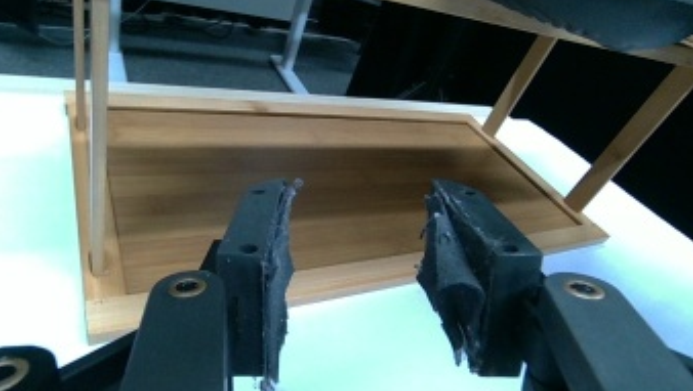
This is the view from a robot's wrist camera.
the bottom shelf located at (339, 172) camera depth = 0.39 meters.
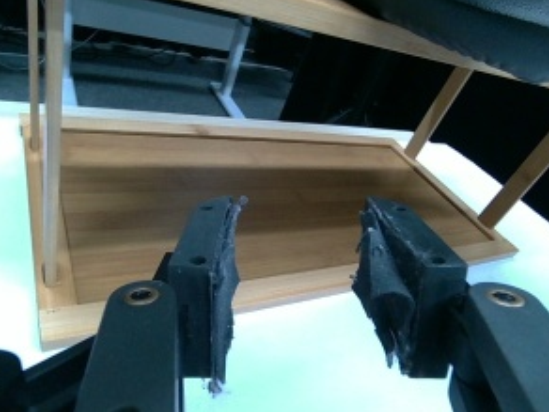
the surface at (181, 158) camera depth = 0.38 meters.
